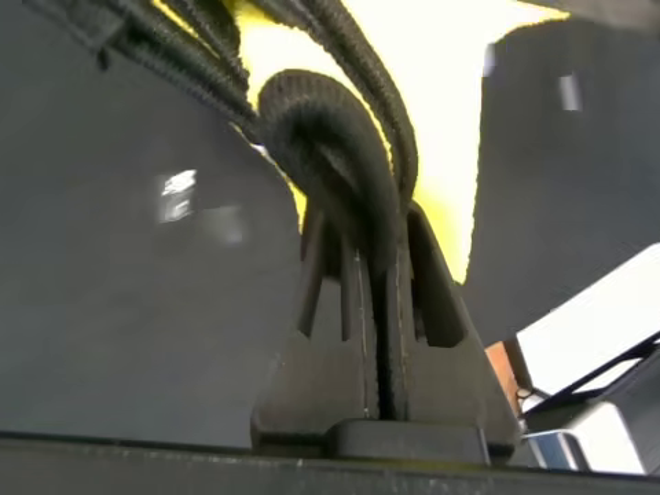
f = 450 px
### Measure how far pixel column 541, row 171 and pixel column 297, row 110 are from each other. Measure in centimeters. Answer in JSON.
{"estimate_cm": 35.2}

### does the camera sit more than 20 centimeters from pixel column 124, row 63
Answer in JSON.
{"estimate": true}

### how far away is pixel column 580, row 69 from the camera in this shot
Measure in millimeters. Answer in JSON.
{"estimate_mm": 391}

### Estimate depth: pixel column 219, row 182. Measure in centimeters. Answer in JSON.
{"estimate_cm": 28.2}

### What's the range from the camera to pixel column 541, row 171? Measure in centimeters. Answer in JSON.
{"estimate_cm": 38.0}

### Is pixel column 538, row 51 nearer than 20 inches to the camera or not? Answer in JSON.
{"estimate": true}

